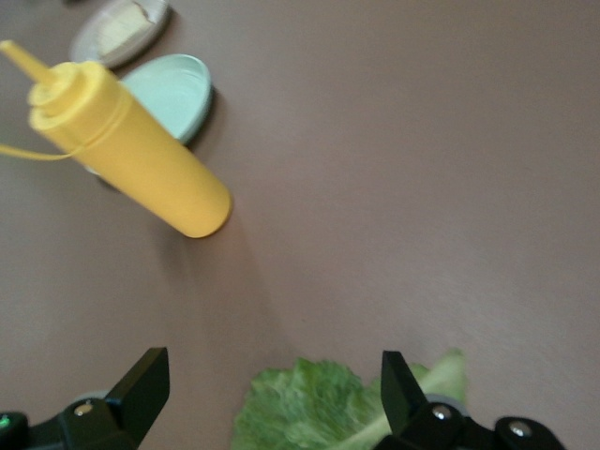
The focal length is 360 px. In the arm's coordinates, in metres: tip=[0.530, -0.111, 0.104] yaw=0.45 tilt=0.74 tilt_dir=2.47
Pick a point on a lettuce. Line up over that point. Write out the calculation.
Lettuce: pixel (311, 405)
Where the gripper would land: (339, 384)
Gap right in the picture ≈ -0.017 m
Gap up in the picture ≈ -0.013 m
Picture right, in the arm's axes = (cos(yaw), sin(yaw)) = (cos(0.45), sin(0.45)) = (0.900, 0.435)
Picture up, in the arm's axes = (-sin(yaw), cos(yaw)) = (-0.435, 0.900)
Move = gap right · picture right + gap up · picture up = -0.017 · (0.900, 0.435) + (-0.013) · (-0.435, 0.900) = (-0.010, -0.019) m
Target = tip + move = (0.530, -0.111) + (-0.010, -0.019) = (0.520, -0.130) m
Distance to move = √((-0.010)² + (-0.019)²) = 0.021 m
Lined up already (within 0.02 m)? 0.021 ≥ 0.02, so no
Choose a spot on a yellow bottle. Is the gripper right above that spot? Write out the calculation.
Yellow bottle: pixel (84, 110)
Where the gripper would land: (339, 384)
Gap right in the picture ≈ -0.108 m
Gap up in the picture ≈ 0.145 m
Picture right, in the arm's axes = (cos(yaw), sin(yaw)) = (cos(0.45), sin(0.45)) = (0.900, 0.435)
Picture up, in the arm's axes = (-sin(yaw), cos(yaw)) = (-0.435, 0.900)
Move = gap right · picture right + gap up · picture up = -0.108 · (0.900, 0.435) + 0.145 · (-0.435, 0.900) = (-0.160, 0.084) m
Target = tip + move = (0.530, -0.111) + (-0.160, 0.084) = (0.370, -0.027) m
Distance to move = √((-0.160)² + 0.084²) = 0.181 m
Lined up (within 0.02 m)? 0.181 ≥ 0.02, so no
